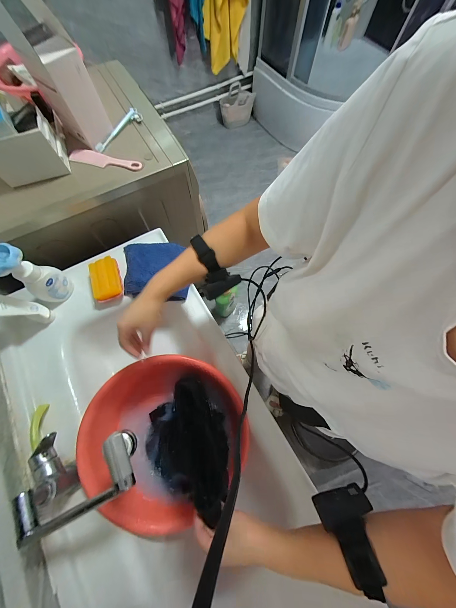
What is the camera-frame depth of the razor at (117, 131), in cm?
65.0
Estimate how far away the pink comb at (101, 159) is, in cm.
61.6
